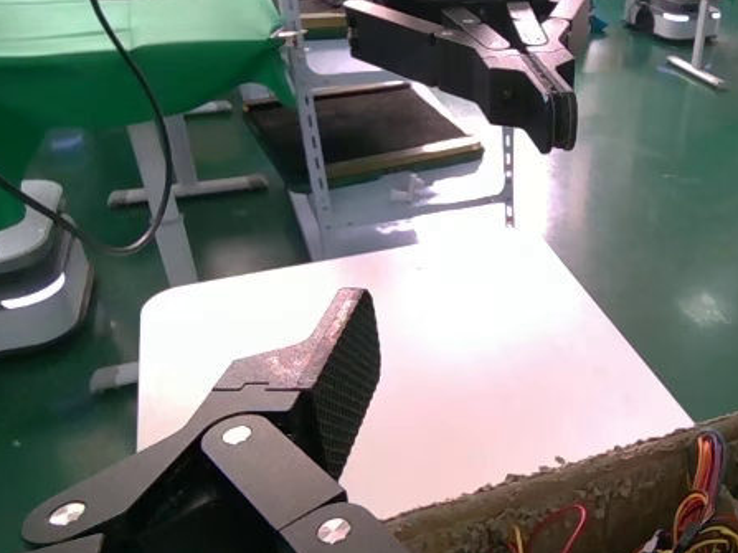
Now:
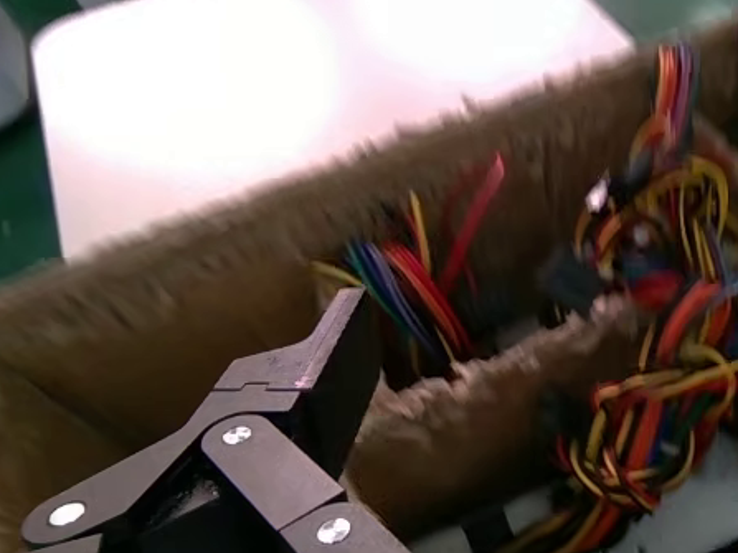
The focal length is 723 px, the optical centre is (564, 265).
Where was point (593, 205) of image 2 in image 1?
[649, 550]
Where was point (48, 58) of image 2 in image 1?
[148, 319]
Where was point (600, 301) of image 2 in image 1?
out of view
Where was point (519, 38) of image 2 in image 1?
[555, 355]
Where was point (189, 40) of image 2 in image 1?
[276, 319]
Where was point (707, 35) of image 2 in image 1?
[731, 421]
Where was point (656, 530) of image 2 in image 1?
out of view
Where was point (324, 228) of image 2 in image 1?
[445, 543]
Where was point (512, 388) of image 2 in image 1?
out of view
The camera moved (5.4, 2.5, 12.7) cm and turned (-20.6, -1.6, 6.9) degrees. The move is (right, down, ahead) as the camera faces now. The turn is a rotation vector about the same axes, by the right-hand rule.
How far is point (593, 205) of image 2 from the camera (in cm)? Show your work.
In image 1: (649, 550)
Lens distortion: small
Without the rotation = (649, 550) rotated by (20.6, 1.6, -6.9) degrees = (680, 265)
Parallax in x = 680 - 593 = 87 px
Pixels from centre = 680 - 564 = 116 px
Depth = (focal length * move right - pixels from centre * move ahead) / parallax = (723 * 5.4 - 116 * 12.7) / 87 = (3904.2 - 1473.2) / 87 = 2431 / 87 = 27.9 cm
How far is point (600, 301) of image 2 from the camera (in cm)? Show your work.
In image 1: out of view, so can't triangulate
Depth ~ 26.5 cm
